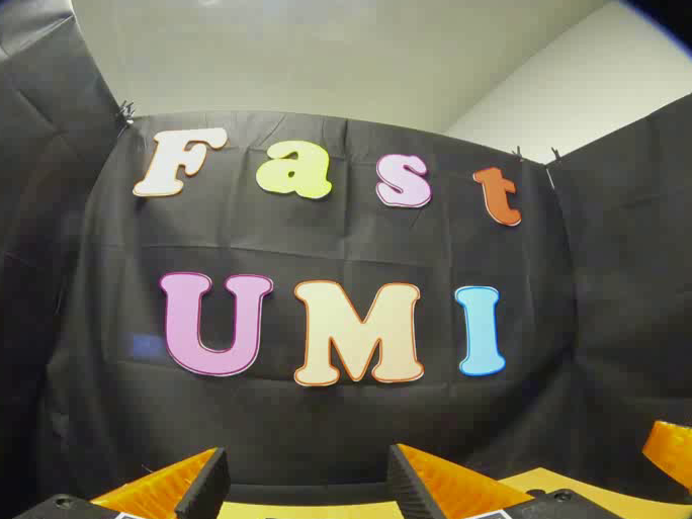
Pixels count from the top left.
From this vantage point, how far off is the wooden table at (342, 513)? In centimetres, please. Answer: 45.8 cm
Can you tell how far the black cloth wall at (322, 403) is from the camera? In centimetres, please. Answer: 69.6 cm
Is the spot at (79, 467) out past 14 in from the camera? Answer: Yes
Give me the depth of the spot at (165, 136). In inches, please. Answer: 36.5 in
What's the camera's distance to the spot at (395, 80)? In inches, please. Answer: 71.3 in
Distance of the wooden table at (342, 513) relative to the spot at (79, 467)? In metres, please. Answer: 0.757 m
